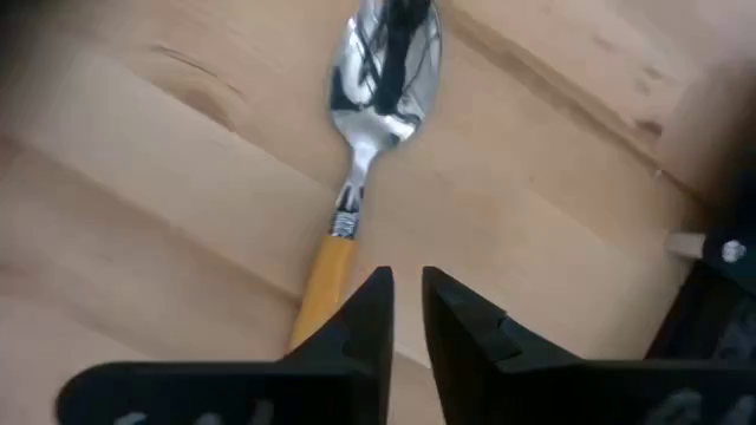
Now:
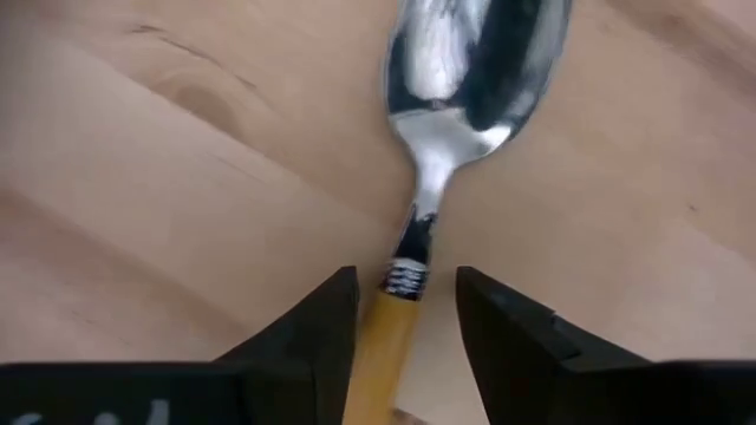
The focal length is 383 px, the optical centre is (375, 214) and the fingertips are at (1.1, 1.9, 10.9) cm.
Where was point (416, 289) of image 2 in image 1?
[352, 232]
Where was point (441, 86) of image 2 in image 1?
[365, 95]
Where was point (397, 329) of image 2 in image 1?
[340, 260]
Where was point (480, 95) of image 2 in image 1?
[392, 102]
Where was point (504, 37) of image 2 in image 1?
[403, 64]
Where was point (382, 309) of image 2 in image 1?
[329, 246]
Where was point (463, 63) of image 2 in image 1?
[378, 79]
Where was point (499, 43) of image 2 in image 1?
[401, 70]
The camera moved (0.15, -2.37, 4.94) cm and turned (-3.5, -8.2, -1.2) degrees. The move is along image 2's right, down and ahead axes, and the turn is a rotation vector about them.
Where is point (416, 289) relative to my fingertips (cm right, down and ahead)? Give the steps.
In image 1: (352, 232)
Lens distortion: small
With the camera's turn undone = (352, 232) rotated by (3.5, 8.2, 1.2) degrees = (407, 209)
Parallax in y = 209 − 289 = -80 px
Pixels from centre = 209 − 214 = -5 px
Depth = (focal length × move down − pixels from centre × move ahead) / parallax = (383 × (-2.37) − (-5) × 4.94) / (-80) = (-907.71 − (-24.7)) / (-80) = -883.01 / (-80) = 11.0 cm
Right of the camera = (x − centre x) × depth / focal length = (416 − 375) × 11.0 / 383 = 1.2 cm
Down from the camera = (y − centre y) × depth / focal length = (289 − 214) × 11.0 / 383 = 2.2 cm
Offset = (right, down, depth) − fingertips = (1.2, 2.2, 11.0) − (1.1, 1.9, 10.9) = (0.1, 0.3, 0.1) cm
Would the fingertips close on that exact spot? yes
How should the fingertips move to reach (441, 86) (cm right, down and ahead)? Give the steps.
In image 1: (365, 95)
Lens distortion: small
With the camera's turn undone = (365, 95) rotated by (3.5, 8.2, 1.2) degrees = (423, 68)
Parallax in x = 423 − 441 = -18 px
Pixels from centre = 423 − 375 = 48 px
Depth = (focal length × move right − pixels from centre × move ahead) / parallax = (383 × 0.15 − 48 × 4.94) / (-18) = (57.45 − 237.12) / (-18) = -179.67 / (-18) = 10.0 cm
Right of the camera = (x − centre x) × depth / focal length = (441 − 375) × 10.0 / 383 = 1.7 cm
Down from the camera = (y − centre y) × depth / focal length = (86 − 214) × 10.0 / 383 = -3.3 cm
Offset = (right, down, depth) − fingertips = (1.7, -3.3, 10.0) − (1.1, 1.9, 10.9) = (0.6, -5.2, -0.9) cm
Would the fingertips close on that exact spot? no
